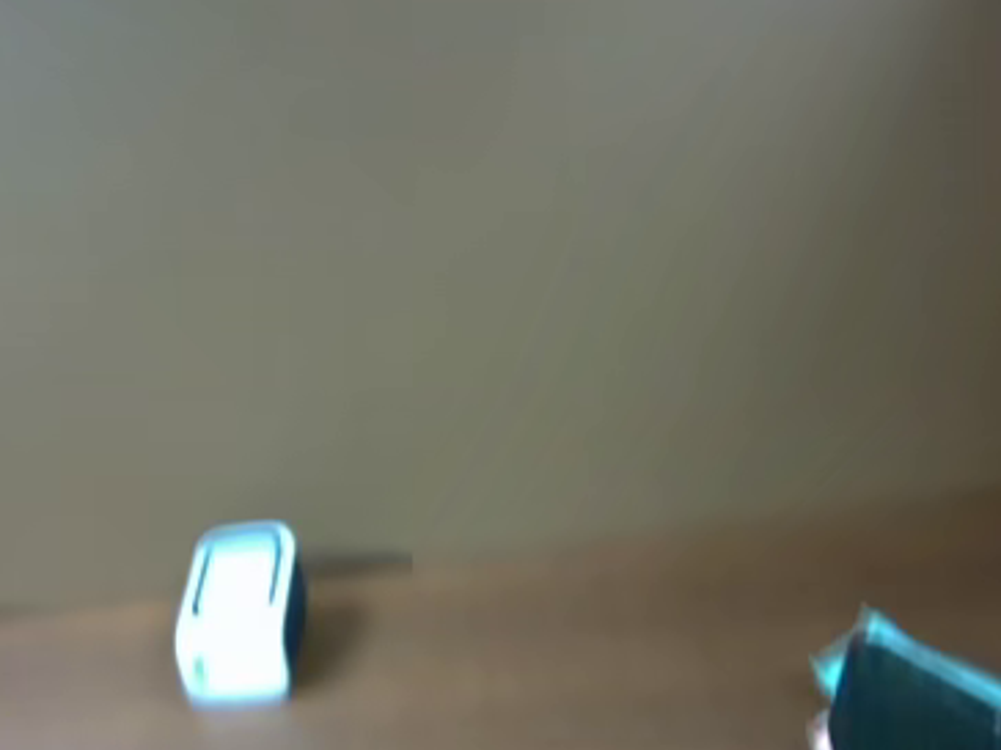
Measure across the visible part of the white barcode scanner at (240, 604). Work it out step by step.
True span ≈ 14.7 cm
Opposite edges: (240, 523), (240, 701)
Apparent span = 701 - 523 = 178 px
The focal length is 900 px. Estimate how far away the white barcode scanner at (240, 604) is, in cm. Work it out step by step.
Depth = focal length × true span / apparent span = 900 × 14.7 / 178 = 74.3 cm
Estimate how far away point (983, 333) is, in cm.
72.1
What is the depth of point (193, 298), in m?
0.746
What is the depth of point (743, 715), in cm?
59.7
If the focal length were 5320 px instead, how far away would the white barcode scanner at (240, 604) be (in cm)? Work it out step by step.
Depth = focal length × true span / apparent span = 5320 × 14.7 / 178 = 439.3 cm
